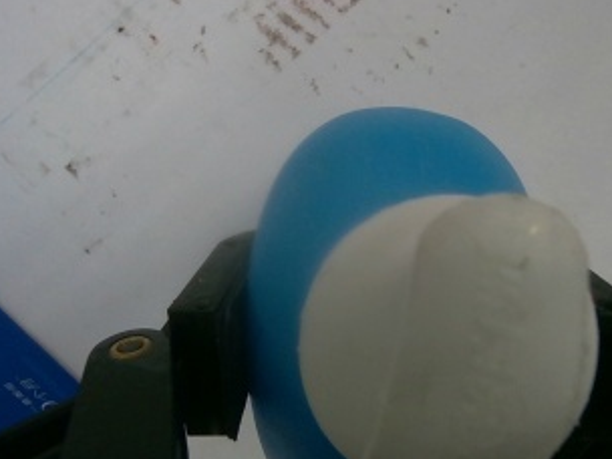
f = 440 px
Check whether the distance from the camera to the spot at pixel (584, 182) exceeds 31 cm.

no

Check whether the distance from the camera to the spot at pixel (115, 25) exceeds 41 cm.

no

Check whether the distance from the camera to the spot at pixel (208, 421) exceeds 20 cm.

no

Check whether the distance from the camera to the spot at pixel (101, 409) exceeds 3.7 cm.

yes

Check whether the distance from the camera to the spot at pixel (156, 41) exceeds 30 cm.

no

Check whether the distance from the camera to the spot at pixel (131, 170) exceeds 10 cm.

yes

